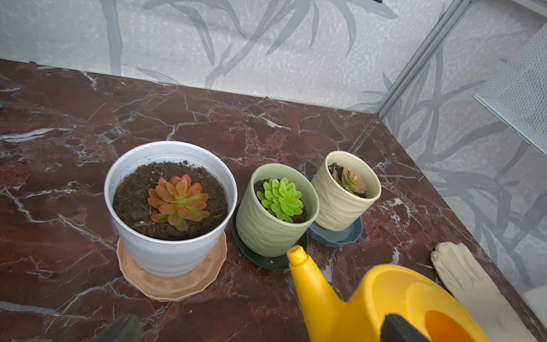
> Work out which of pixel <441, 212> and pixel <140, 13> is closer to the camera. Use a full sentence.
Between pixel <441, 212> and pixel <140, 13>, the one closer to the camera is pixel <140, 13>.
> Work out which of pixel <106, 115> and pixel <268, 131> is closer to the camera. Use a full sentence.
Between pixel <106, 115> and pixel <268, 131>, the one closer to the camera is pixel <106, 115>.
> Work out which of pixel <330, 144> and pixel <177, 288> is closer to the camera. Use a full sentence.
Between pixel <330, 144> and pixel <177, 288>, the one closer to the camera is pixel <177, 288>.
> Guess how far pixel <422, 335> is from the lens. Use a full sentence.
In camera coordinates, pixel <422, 335> has a depth of 8.1 cm.
